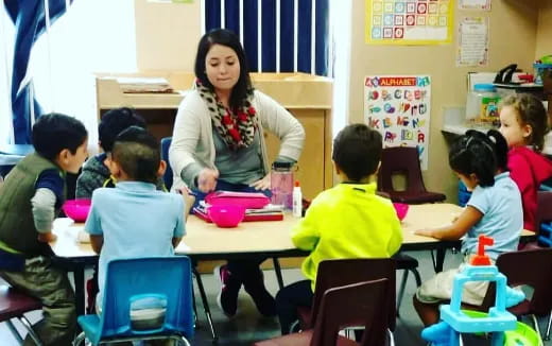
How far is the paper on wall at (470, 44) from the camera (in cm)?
442.2
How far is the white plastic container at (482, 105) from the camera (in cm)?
434.0
